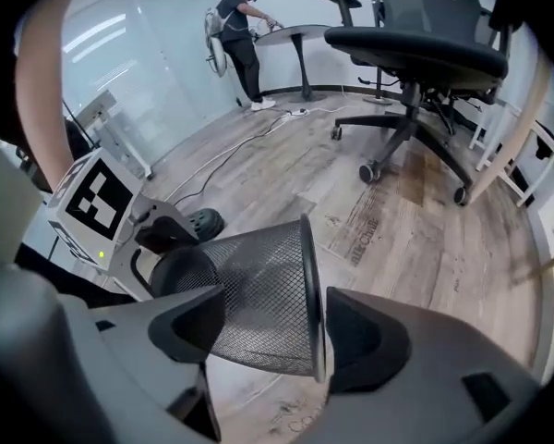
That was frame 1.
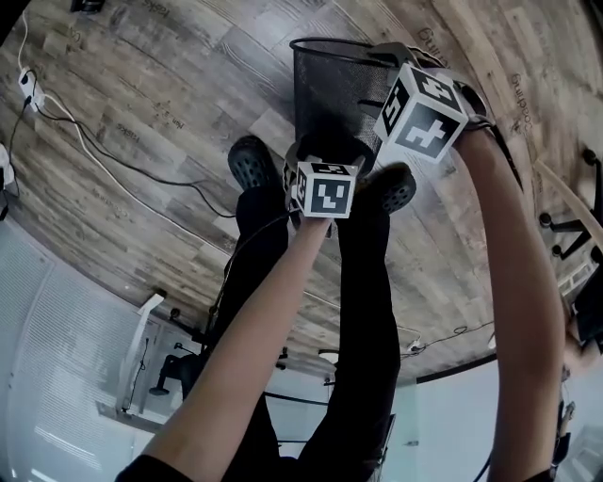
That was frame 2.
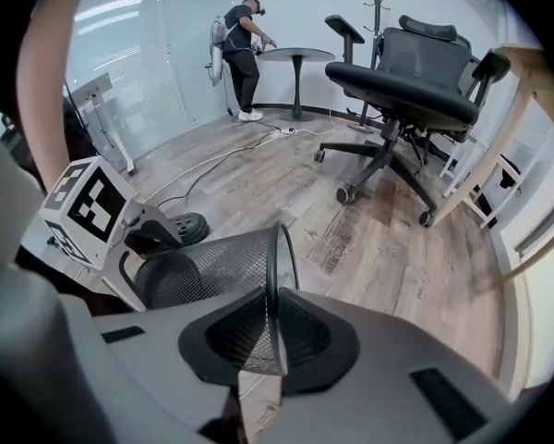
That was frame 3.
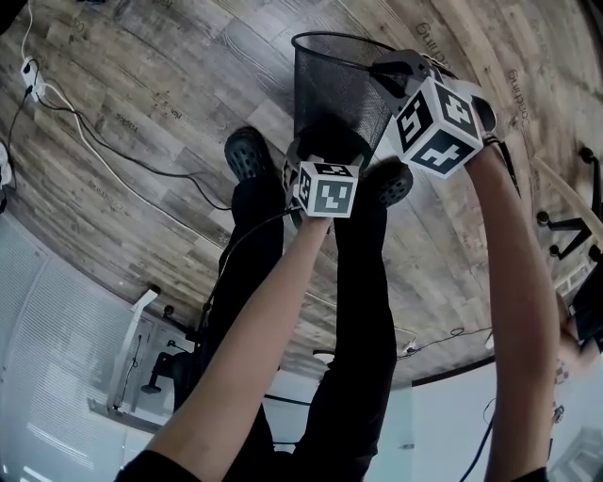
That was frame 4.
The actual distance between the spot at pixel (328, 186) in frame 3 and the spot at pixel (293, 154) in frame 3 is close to 13.8 inches.
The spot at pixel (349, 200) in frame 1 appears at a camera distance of 16.3 inches.
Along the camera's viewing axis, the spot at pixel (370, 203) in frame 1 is 15.3 inches out.
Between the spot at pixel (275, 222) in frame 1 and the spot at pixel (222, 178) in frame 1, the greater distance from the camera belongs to the spot at pixel (222, 178) in frame 1.
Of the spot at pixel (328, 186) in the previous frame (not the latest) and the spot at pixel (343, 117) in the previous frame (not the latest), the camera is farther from the spot at pixel (343, 117) in the previous frame (not the latest).
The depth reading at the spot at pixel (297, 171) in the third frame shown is 27.2 inches.
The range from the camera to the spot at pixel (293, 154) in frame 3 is 32.2 inches.
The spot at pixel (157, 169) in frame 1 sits 42.8 inches from the camera.
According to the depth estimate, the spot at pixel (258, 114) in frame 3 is 55.6 inches from the camera.
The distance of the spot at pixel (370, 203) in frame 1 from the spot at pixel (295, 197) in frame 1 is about 9.5 inches.
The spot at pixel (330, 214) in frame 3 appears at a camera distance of 19.9 inches.
